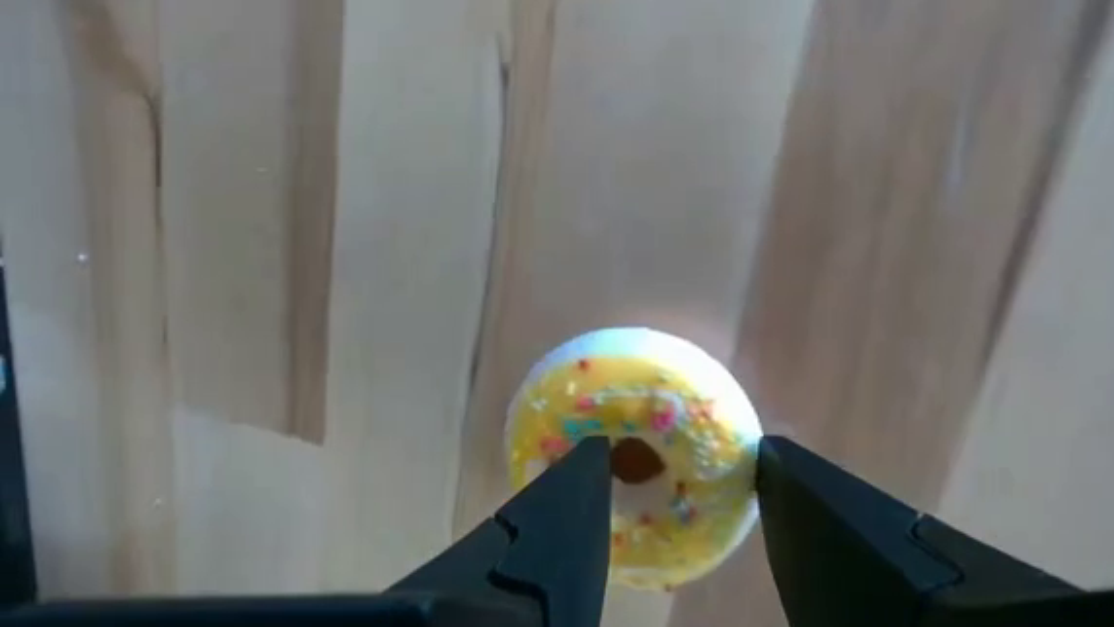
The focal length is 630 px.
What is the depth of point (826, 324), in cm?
11.3
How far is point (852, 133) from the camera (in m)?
0.105
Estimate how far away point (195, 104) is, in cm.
13.6
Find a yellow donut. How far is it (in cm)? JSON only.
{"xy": [643, 421], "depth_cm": 10.3}
